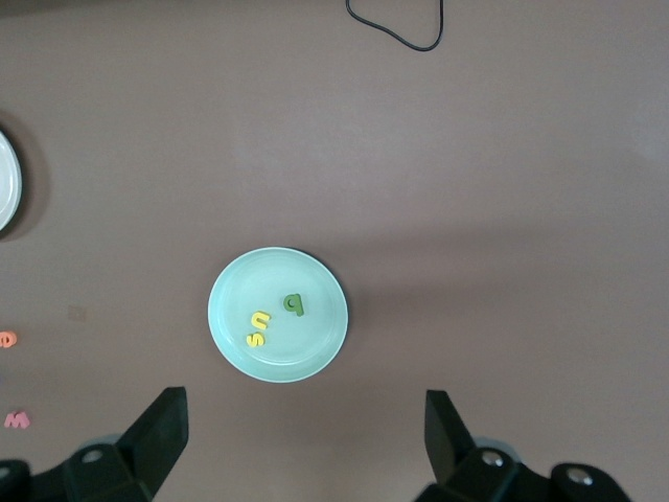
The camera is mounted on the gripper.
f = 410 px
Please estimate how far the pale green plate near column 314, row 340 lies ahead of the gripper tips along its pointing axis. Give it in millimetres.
413
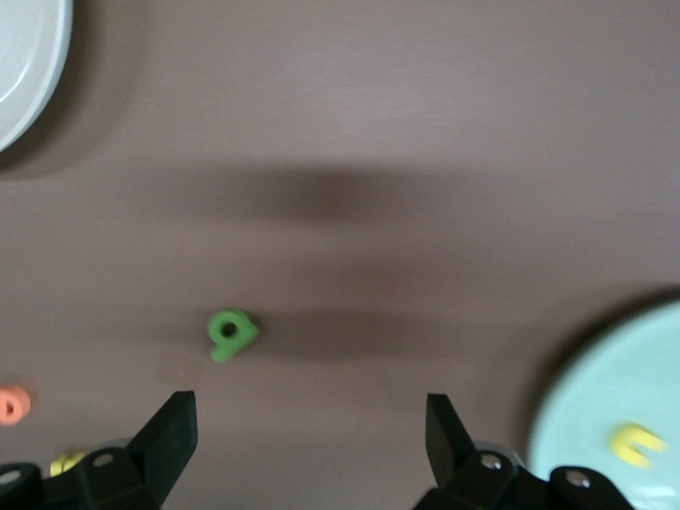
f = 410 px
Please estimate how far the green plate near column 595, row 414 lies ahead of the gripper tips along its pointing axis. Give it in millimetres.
79
